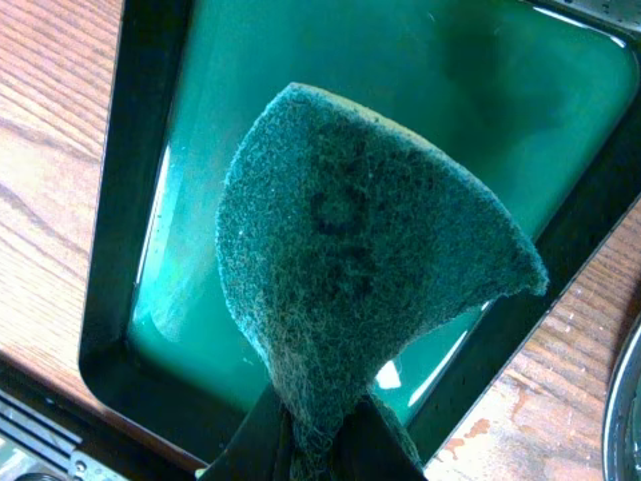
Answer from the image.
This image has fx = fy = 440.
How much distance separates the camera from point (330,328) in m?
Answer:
0.072 m
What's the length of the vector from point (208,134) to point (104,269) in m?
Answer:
0.089 m
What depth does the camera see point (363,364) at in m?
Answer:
0.072 m
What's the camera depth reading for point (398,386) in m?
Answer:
0.231 m
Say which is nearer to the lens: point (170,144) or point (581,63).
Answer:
point (581,63)
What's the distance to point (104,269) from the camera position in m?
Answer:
0.223 m
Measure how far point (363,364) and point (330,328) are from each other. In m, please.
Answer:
0.008 m
